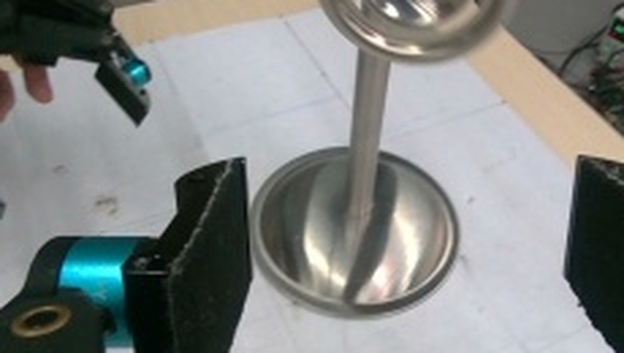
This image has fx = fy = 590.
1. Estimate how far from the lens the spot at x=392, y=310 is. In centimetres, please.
36.5 cm.
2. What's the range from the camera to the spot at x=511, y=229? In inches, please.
16.3 in.
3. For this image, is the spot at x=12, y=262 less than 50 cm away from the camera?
Yes.
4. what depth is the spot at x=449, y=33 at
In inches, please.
9.9 in.
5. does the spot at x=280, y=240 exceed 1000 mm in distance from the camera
No.
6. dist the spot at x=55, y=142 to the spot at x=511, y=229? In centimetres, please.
34.8 cm.
